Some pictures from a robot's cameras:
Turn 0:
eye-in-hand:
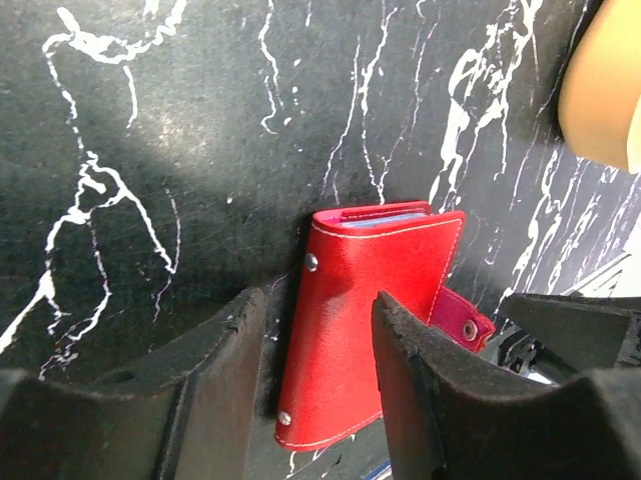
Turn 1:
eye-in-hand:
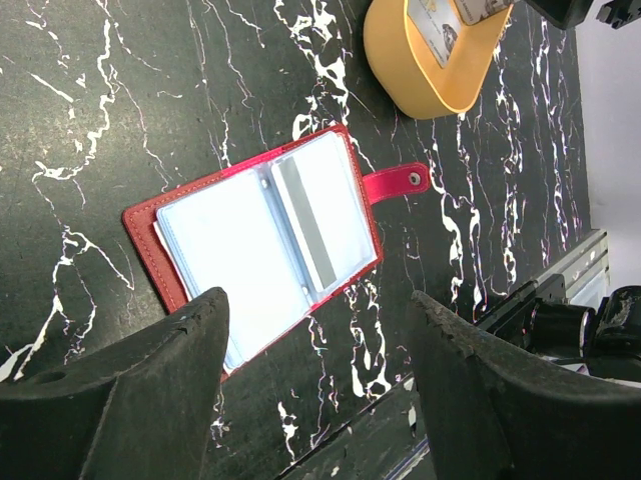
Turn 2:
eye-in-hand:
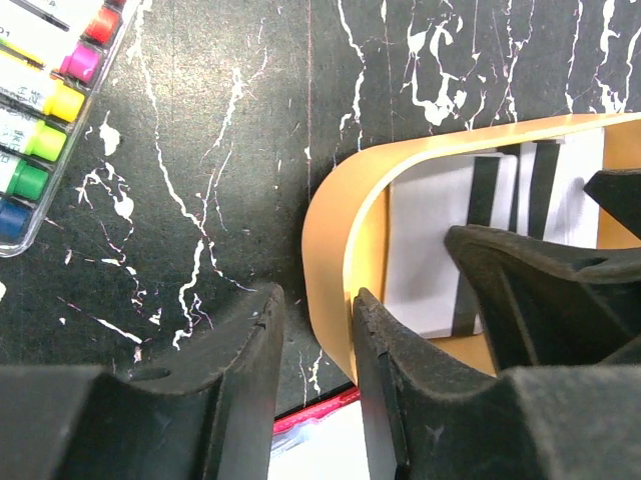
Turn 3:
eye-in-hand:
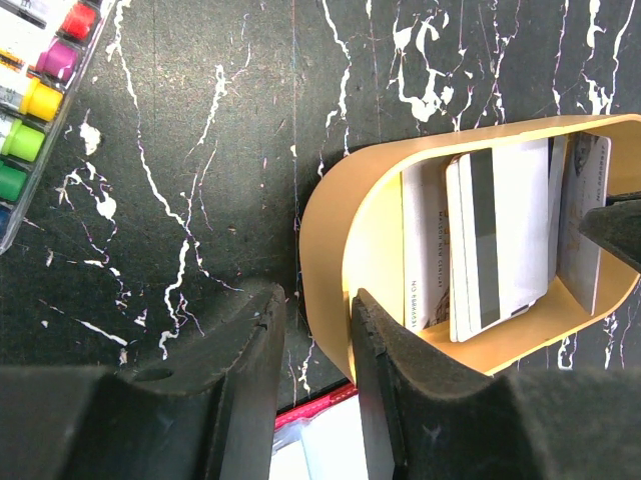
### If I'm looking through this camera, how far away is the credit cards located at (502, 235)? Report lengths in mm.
197 millimetres

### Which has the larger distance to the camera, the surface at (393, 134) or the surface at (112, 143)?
the surface at (393, 134)

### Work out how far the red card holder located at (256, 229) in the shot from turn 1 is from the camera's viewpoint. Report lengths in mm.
241 millimetres

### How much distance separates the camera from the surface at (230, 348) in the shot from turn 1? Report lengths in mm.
232 millimetres

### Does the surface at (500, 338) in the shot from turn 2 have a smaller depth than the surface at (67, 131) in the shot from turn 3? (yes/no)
no

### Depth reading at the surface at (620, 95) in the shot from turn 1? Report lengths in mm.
606 millimetres

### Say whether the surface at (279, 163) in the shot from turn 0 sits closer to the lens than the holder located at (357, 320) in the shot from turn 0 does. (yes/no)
yes

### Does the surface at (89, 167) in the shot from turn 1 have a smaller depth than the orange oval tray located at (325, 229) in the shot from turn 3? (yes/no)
no

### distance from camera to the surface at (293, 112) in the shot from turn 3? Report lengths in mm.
163 millimetres

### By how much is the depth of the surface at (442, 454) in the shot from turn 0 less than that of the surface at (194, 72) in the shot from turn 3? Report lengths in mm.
79 millimetres

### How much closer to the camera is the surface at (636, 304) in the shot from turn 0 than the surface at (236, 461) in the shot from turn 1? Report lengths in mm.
53 millimetres

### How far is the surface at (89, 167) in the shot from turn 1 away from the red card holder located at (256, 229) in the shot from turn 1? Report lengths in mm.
87 millimetres

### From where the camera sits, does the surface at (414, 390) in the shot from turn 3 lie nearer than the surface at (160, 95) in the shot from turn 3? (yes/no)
yes

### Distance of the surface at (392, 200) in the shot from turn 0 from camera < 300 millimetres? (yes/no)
yes

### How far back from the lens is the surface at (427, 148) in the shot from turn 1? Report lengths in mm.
367 millimetres

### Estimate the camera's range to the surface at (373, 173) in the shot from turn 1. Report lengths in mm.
315 millimetres

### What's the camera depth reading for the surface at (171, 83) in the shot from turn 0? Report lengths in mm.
104 millimetres

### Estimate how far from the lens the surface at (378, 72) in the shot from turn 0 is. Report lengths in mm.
147 millimetres

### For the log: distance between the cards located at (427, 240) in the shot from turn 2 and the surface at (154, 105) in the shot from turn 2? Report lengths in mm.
121 millimetres

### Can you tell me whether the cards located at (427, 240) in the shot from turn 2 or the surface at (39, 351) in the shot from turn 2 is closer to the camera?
the surface at (39, 351) in the shot from turn 2

